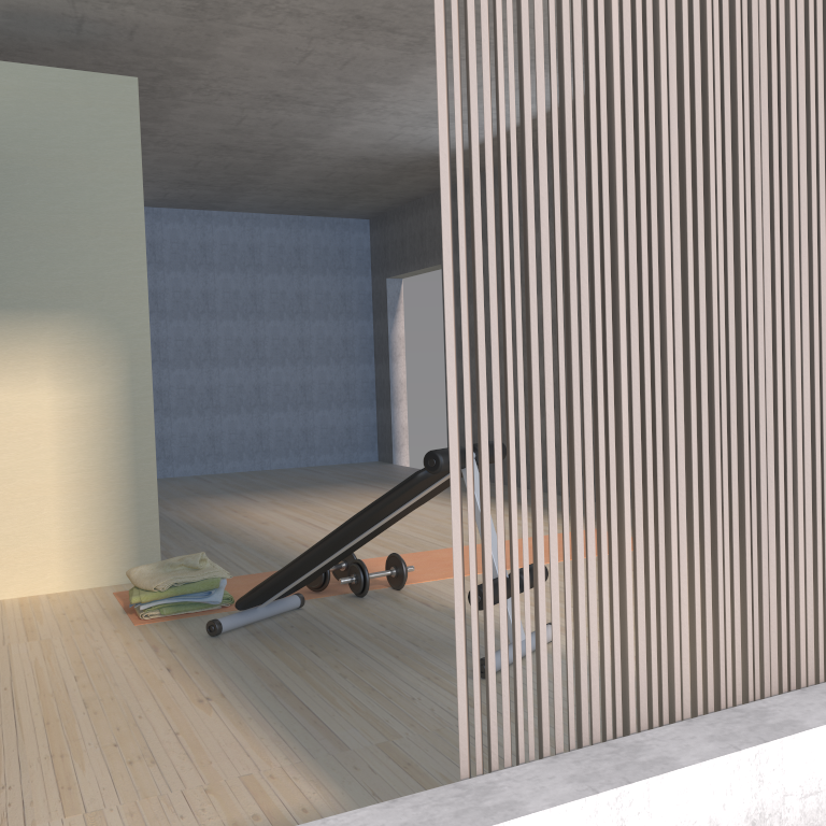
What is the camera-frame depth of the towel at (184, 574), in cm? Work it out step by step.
Opposite edges: (131, 582), (217, 564)
Actual size across the view ≈ 39.3 cm
Size in the image = sqrt((217 - 131)^2 + (582 - 564)^2) = 88 px
Focal length ≈ 950 px
Depth = focal length * actual size / size in the image = 950 * 39.3 / 88 = 424.3 cm
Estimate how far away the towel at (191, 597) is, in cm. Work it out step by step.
Opposite edges: (140, 609), (226, 583)
Actual size across the view ≈ 40.0 cm
Size in the image = sqrt((226 - 140)^2 + (609 - 583)^2) = 90 px
Depth = focal length * actual size / size in the image = 950 * 40.0 / 90 = 422.2 cm
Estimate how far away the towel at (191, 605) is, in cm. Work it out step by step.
Opposite edges: (138, 614), (233, 598)
Actual size across the view ≈ 43.0 cm
Size in the image = sqrt((233 - 138)^2 + (614 - 598)^2) = 96 px
Depth = focal length * actual size / size in the image = 950 * 43.0 / 96 = 425.5 cm
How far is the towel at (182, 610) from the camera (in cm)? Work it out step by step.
Opposite edges: (139, 617), (225, 604)
Actual size across the view ≈ 39.0 cm
Size in the image = sqrt((225 - 139)^2 + (617 - 604)^2) = 87 px
Depth = focal length * actual size / size in the image = 950 * 39.0 / 87 = 425.9 cm
